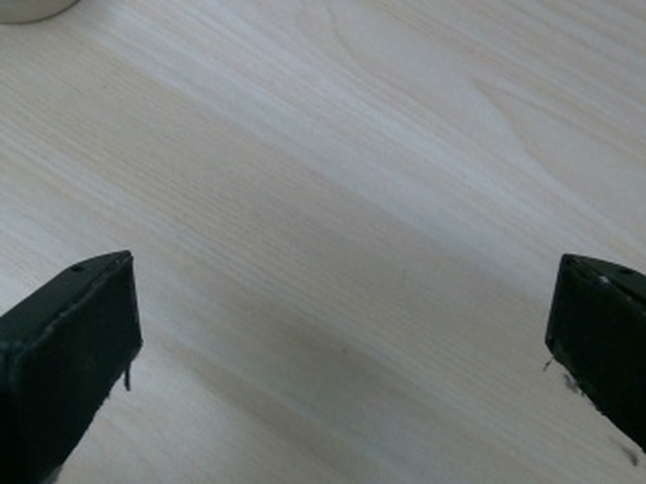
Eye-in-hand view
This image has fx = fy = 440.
The spot at pixel (414, 196) — depth? [cm] Leave out the unit.
Answer: 17.4
Estimate the camera's range to the spot at pixel (433, 418). [cm] Leave out the unit.
Answer: 16.0
What's the distance from my viewpoint to the spot at pixel (9, 87)? [cm] Leave out the unit.
Answer: 16.5
Say whether the spot at pixel (255, 45) sits closer to the lens than the spot at pixel (293, 462) does. Yes or no?
Answer: No
depth of the spot at pixel (338, 452)
[cm] Leave out the unit.
Answer: 15.4
